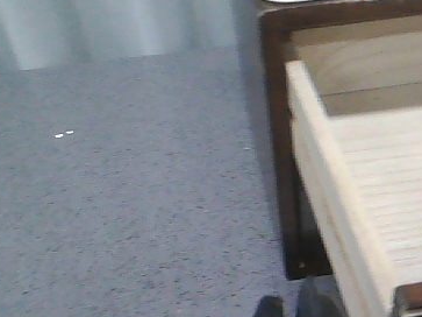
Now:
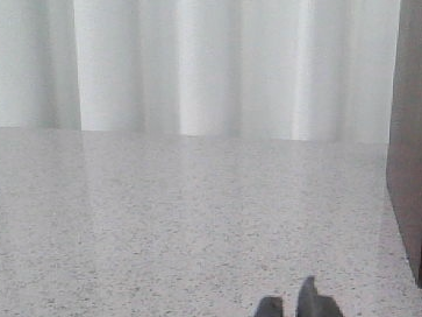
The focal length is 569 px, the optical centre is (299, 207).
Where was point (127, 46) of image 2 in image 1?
out of view
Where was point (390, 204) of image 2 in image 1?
[253, 155]
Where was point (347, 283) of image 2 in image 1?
[223, 290]
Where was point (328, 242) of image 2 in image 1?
[201, 233]
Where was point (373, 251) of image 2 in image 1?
[243, 236]
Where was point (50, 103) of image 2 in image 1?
out of view
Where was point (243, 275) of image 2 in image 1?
[129, 302]
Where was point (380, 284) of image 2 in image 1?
[252, 284]
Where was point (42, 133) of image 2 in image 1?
out of view
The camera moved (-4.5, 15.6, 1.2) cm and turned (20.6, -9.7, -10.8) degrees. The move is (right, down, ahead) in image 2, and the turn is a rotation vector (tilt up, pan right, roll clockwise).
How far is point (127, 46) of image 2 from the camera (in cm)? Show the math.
Same point in image 1: out of view, so can't triangulate
Estimated depth ≈ 75.7 cm
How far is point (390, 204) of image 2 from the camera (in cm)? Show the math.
Same point in image 1: (253, 155)
Lens distortion: small
Corrected for the turn = (253, 155) rotated by (-20.6, 9.7, 10.8) degrees = (341, 364)
Parallax in y = 364 − 204 = 160 px
Pixels from centre = 364 − 207 = 157 px
Depth = (focal length × move down − pixels from centre × move ahead) / parallax = (569 × 15.6 − 157 × 1.2) / 160 = (8876.4 − 188.4) / 160 = 8688 / 160 = 54.3 cm
